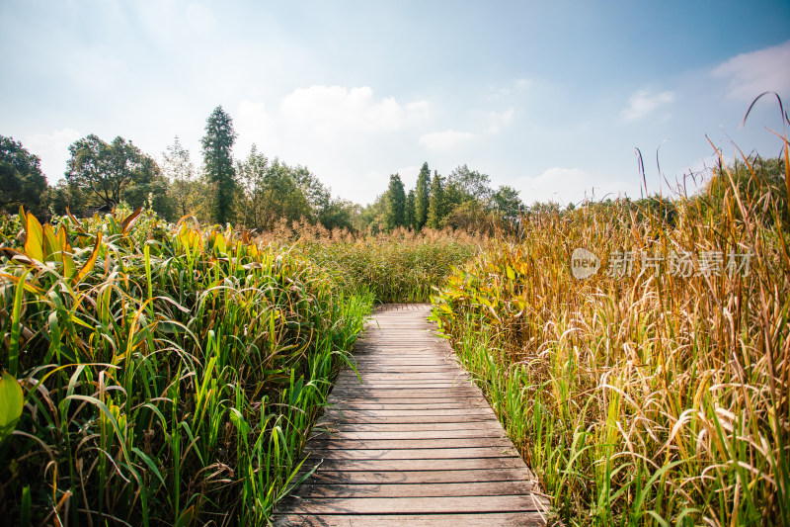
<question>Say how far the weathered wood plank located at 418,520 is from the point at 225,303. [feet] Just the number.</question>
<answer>6.1</answer>
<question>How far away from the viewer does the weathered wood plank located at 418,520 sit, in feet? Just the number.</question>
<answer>6.8</answer>
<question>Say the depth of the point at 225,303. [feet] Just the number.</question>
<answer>8.7</answer>
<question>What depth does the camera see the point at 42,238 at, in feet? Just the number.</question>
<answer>7.7</answer>
